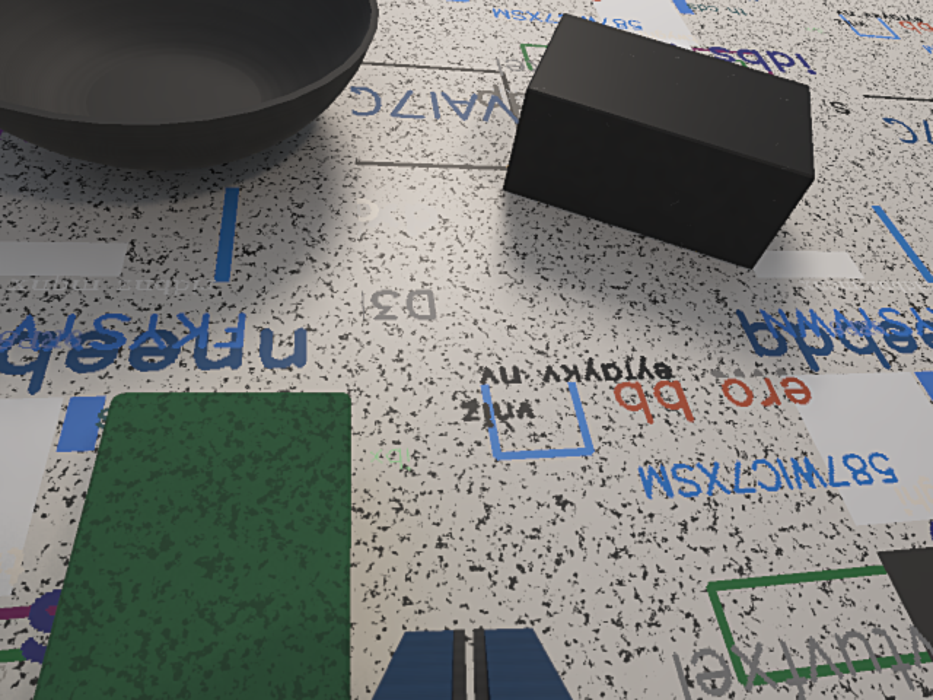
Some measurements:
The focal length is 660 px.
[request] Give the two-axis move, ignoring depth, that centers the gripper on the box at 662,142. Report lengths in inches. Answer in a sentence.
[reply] You point straight at the box at 662,142 after moving 2.9 inches right and 4.2 inches up.
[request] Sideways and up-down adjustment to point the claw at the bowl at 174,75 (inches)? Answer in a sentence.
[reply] The gripper is lined up with the bowl at 174,75 once it moves 5.1 inches left and 5.8 inches up.
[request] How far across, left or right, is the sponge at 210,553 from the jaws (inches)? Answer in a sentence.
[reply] I need to move sideways to line up with the sponge at 210,553, and the move is 2.1 inches left.
